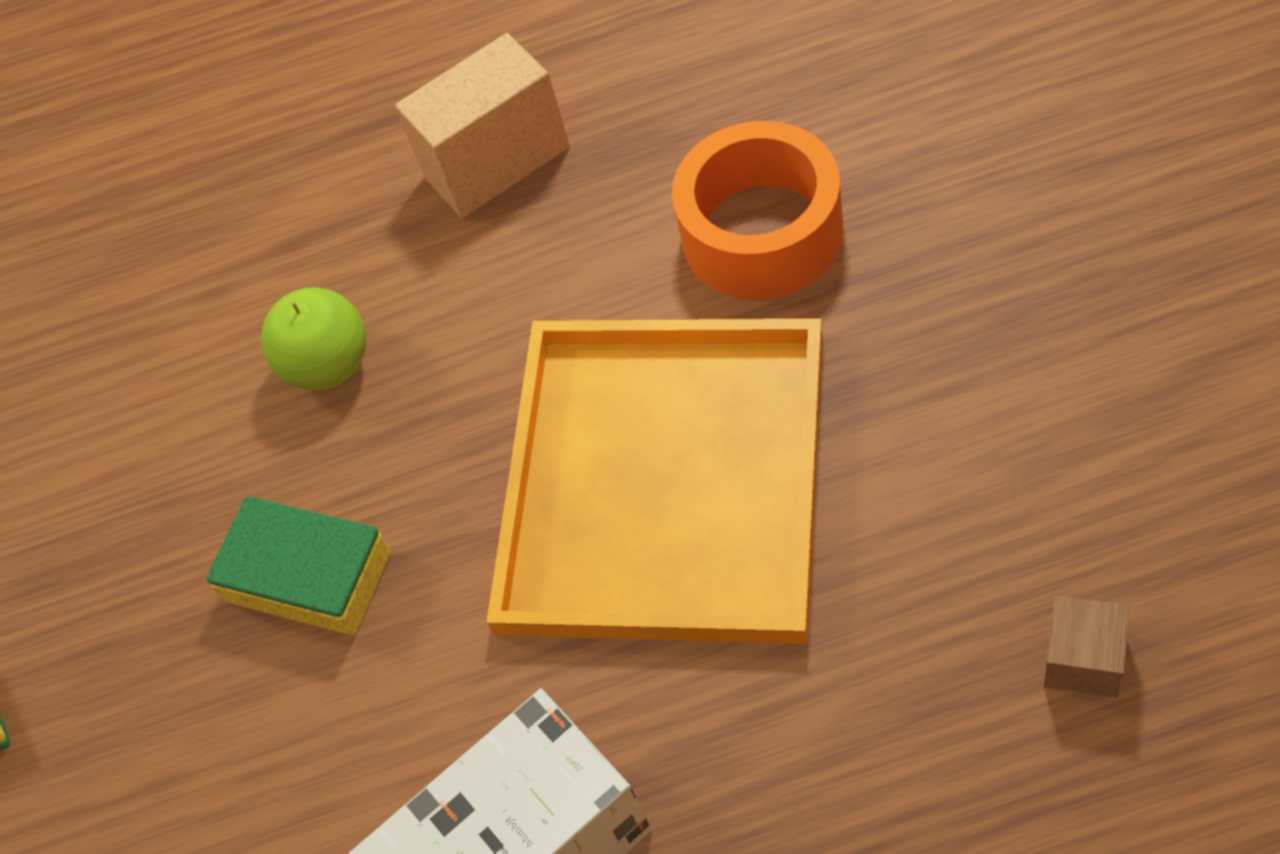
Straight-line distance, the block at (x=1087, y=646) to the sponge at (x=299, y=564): 439 mm.
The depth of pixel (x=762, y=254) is 1006 mm.
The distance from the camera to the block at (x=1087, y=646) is 863 mm.
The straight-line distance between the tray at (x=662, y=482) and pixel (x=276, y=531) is 227 mm.
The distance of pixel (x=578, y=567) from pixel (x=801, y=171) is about 294 mm.
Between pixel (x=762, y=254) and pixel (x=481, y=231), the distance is 207 mm.
